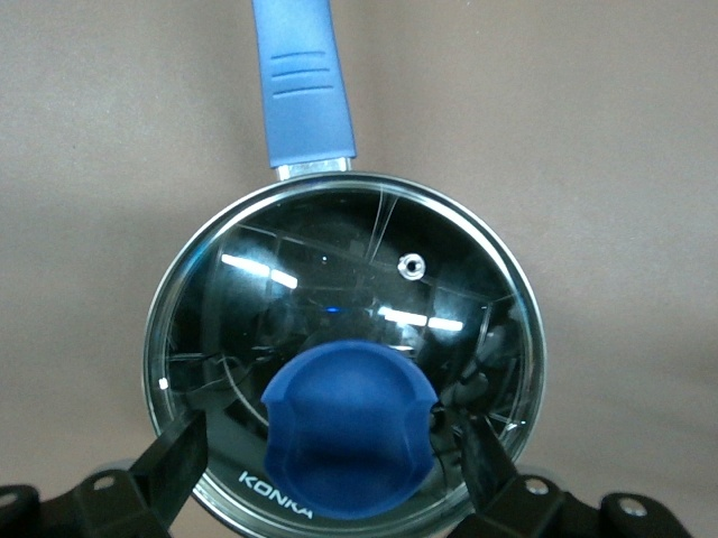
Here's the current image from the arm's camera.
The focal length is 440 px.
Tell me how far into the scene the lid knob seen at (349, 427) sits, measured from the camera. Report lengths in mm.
Estimated at 140 mm.
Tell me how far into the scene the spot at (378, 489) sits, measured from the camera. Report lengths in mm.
Estimated at 139 mm.
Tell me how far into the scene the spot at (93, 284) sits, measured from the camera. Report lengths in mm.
Estimated at 259 mm.
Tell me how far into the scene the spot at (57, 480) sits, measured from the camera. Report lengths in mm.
Estimated at 269 mm.
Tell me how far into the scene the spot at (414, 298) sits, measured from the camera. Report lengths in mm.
Estimated at 185 mm.
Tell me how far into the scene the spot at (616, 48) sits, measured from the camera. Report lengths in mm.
Estimated at 264 mm.
